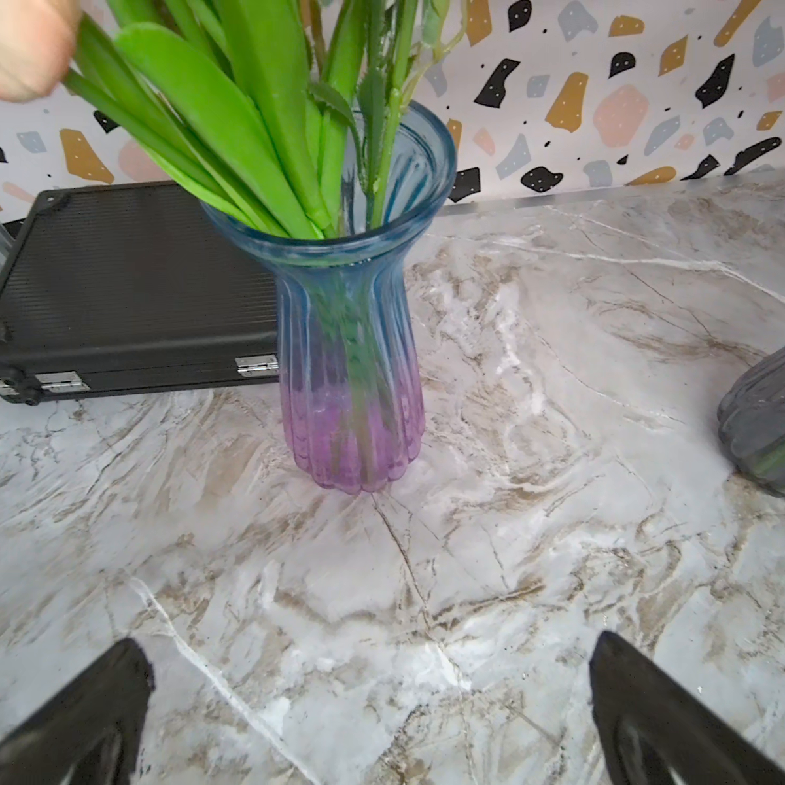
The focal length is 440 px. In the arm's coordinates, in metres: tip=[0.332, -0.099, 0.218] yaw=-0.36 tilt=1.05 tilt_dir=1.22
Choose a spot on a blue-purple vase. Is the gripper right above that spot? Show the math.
Blue-purple vase: pixel (353, 341)
Where the gripper would land: (371, 696)
Gap right in the image ≈ -0.008 m
Gap up in the image ≈ 0.134 m
Image right, in the arm's axes = (cos(yaw), sin(yaw)) = (cos(-0.36), sin(-0.36)) = (0.936, -0.352)
Image up, in the arm's axes = (-sin(yaw), cos(yaw)) = (0.352, 0.936)
Move = gap right × image right + gap up × image up = -0.008 × (0.936, -0.352) + 0.134 × (0.352, 0.936) = (0.040, 0.128) m
Goal = tip + move = (0.332, -0.099) + (0.040, 0.128) = (0.372, 0.029) m
Distance to move = √(0.040² + 0.128²) = 0.134 m
Lined up (within 0.02 m)? 0.134 ≥ 0.02, so no
